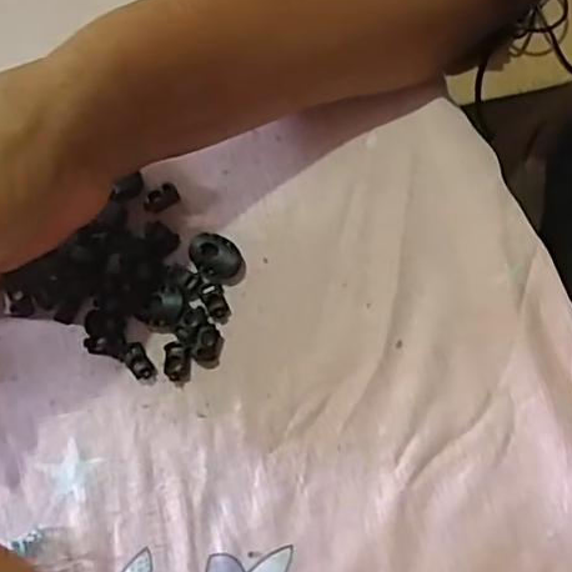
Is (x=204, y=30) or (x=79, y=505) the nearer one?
(x=204, y=30)

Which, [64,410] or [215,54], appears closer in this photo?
[215,54]

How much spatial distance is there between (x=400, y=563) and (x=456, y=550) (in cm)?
2.2

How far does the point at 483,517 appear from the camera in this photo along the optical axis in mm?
276

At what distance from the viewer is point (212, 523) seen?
28.7cm

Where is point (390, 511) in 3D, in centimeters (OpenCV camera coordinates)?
(4.2, 8.8, 28.0)

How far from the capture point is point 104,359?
309 millimetres

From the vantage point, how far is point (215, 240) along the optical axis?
1.018ft

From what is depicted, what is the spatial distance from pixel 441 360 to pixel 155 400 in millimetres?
120

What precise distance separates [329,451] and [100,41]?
0.582ft

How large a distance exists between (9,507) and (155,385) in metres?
0.070

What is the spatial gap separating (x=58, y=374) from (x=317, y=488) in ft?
0.386

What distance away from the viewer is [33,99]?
24.3 cm

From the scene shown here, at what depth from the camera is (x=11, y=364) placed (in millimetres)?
312

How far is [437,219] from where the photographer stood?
0.312 meters

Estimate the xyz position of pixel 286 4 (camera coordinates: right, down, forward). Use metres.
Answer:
(0.001, -0.109, 0.268)

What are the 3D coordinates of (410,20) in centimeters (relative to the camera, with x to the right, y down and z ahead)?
(5.4, -11.5, 29.6)

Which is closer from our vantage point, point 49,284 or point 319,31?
point 319,31

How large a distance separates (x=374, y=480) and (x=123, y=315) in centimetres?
12.6

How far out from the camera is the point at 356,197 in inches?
12.58

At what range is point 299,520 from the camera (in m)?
0.284
